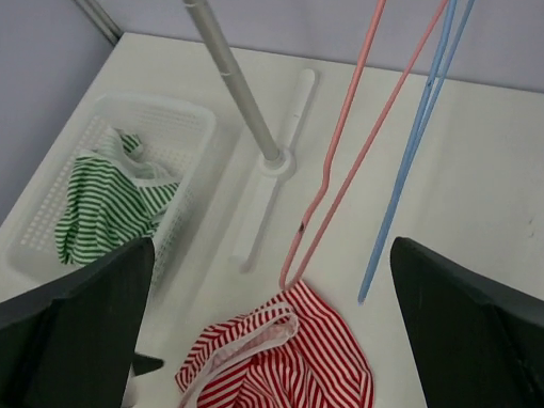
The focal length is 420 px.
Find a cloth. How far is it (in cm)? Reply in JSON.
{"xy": [277, 374], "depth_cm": 51.6}
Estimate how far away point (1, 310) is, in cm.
8.4
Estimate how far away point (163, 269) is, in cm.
66.2
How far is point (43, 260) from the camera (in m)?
0.687
